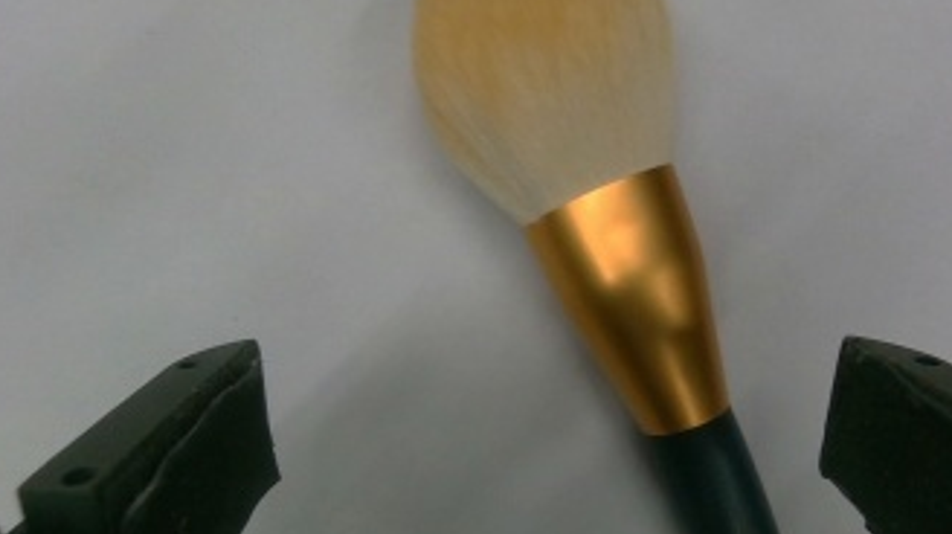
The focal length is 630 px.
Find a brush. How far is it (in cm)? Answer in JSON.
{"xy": [544, 53], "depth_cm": 10.0}
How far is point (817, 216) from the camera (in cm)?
13.2
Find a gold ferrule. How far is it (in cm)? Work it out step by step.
Location: (616, 245)
Endpoints: (595, 193), (700, 423)
Size in pixels = √((700 - 595)² + (423 - 193)²) = 253 px
Physical size ≈ 4.5 cm
Depth = focal length × physical size / size in pixels = 630 × 4.5 / 253 = 11.2 cm
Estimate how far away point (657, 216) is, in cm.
10.9
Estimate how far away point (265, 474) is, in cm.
9.1
